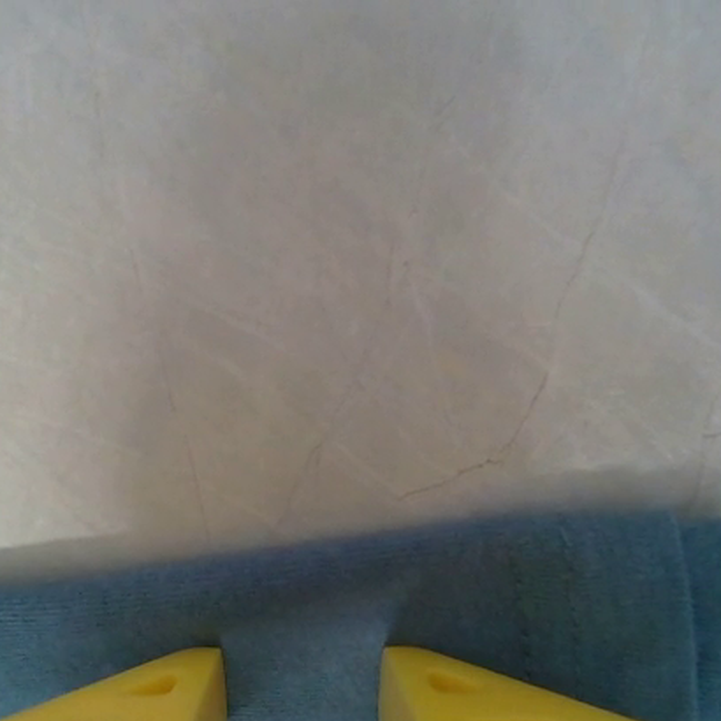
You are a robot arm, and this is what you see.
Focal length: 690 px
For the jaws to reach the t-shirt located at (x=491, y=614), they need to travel 23 mm right, 15 mm up and 3 mm back.
